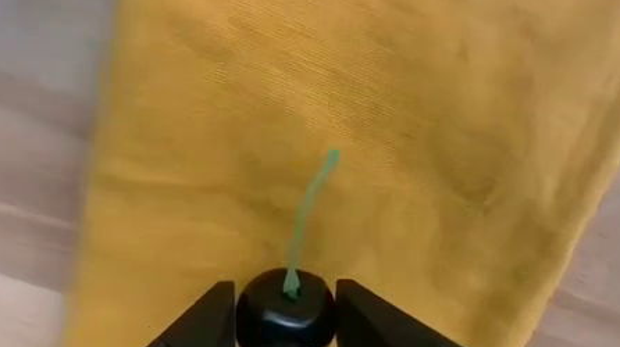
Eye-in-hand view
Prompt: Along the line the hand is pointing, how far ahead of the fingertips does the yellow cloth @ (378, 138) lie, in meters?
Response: Around 0.012 m forward.

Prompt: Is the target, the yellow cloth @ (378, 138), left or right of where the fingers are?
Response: My answer: right.

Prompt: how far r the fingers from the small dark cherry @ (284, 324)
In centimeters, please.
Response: About 1.0 cm.

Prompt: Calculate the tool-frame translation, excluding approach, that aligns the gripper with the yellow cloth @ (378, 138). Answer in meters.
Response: Go 0.020 m right and 0.037 m up.

